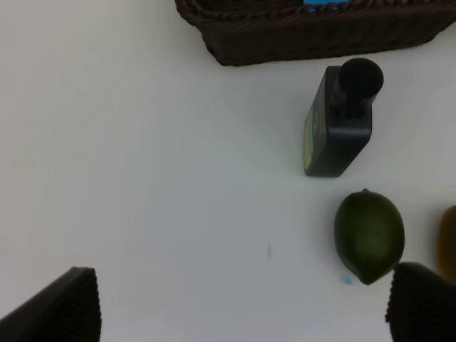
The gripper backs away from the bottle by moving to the left.
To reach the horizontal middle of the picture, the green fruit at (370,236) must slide left.
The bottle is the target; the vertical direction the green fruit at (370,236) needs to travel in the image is up.
